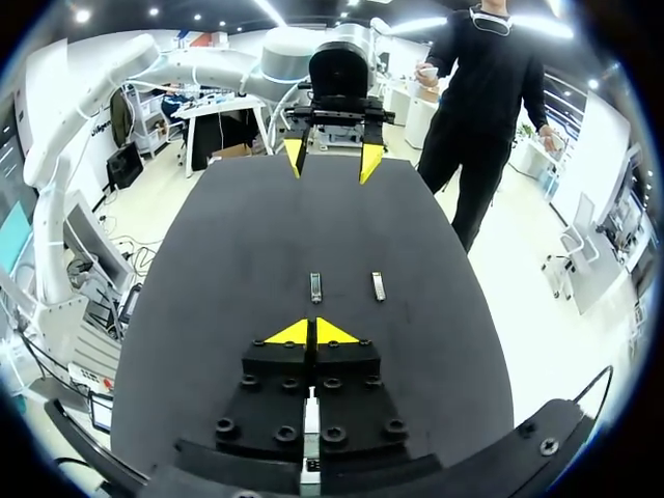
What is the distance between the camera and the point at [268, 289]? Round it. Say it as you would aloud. thirty-five centimetres
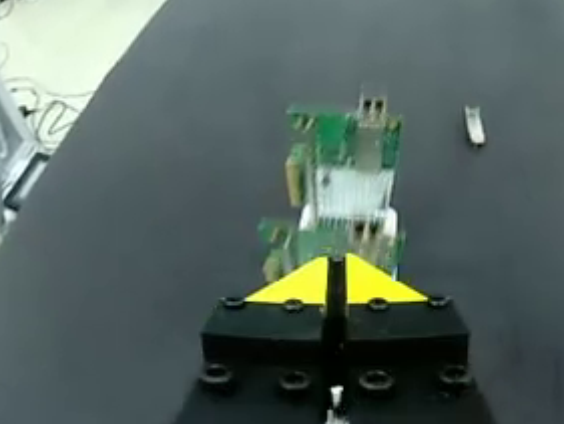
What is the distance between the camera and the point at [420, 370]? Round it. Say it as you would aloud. eight centimetres
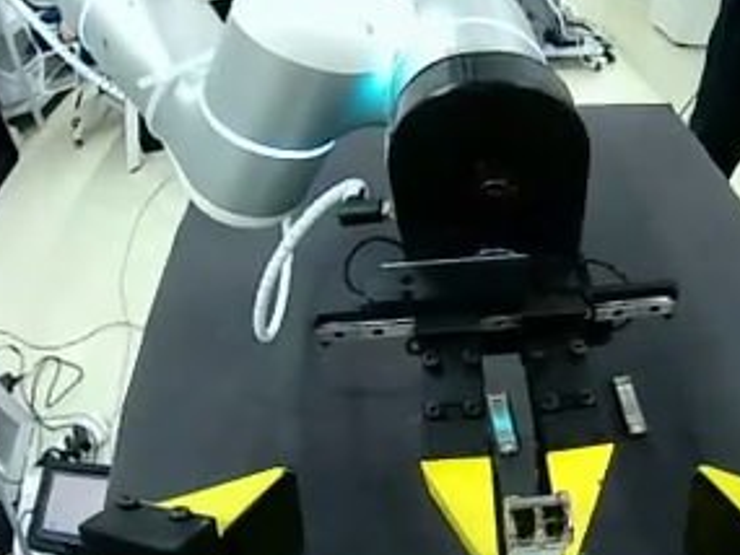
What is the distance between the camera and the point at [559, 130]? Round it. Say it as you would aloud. sixteen centimetres
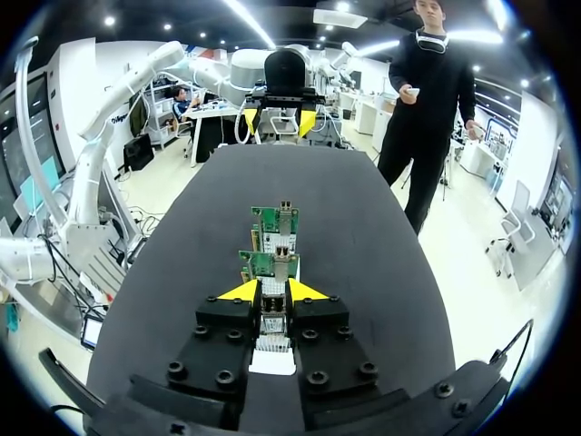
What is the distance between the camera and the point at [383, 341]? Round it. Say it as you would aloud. twenty-two centimetres
